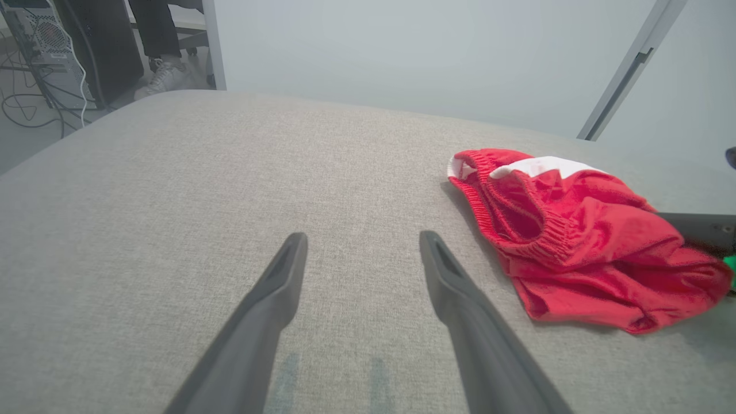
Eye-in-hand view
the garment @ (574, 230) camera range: 17.7 cm
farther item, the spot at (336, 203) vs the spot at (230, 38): The spot at (230, 38)
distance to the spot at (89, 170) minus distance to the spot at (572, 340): 7.1 cm
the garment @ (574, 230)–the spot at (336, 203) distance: 16.7 cm
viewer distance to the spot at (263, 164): 26.5 cm
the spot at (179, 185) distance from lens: 23.2 cm
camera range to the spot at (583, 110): 70.3 cm
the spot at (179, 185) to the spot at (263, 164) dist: 7.0 cm
